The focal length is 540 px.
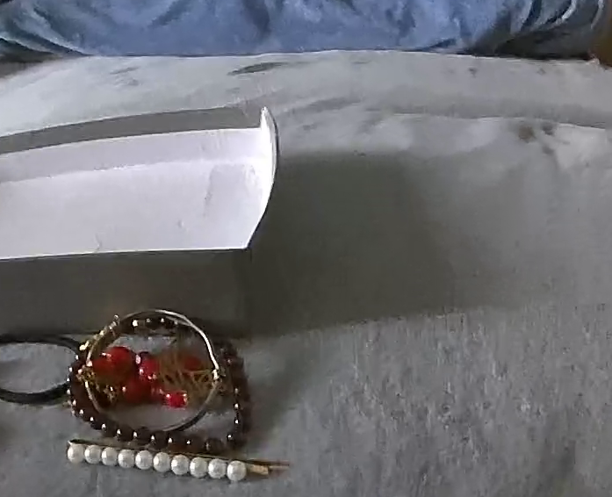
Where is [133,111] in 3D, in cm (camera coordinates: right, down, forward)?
(-16.5, -14.3, 51.7)

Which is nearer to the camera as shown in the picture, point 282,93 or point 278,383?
point 278,383

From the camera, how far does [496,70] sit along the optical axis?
732mm

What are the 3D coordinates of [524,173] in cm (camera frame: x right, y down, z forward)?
(15.6, -5.8, 35.9)

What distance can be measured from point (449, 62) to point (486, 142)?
15.25 inches

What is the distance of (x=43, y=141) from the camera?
34.8 cm

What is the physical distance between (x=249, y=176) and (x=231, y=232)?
70 mm

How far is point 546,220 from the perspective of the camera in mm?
294

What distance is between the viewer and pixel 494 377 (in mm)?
181

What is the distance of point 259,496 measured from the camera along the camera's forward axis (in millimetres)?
136

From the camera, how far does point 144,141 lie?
1.151ft

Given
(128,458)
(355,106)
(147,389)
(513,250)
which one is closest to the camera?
(128,458)

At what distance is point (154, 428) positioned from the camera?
158mm

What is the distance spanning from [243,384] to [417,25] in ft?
2.903

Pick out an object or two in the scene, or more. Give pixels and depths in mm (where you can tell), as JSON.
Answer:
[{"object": "dark red bead bracelet", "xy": [165, 383]}, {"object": "black hair tie", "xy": [16, 370]}, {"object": "shallow grey tray", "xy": [16, 304], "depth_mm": 189}, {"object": "pearl hair pin", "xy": [174, 466], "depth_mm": 142}]

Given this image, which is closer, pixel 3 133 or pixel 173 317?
pixel 173 317

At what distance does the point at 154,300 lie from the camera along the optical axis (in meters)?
0.189

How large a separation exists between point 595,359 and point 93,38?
1.030m
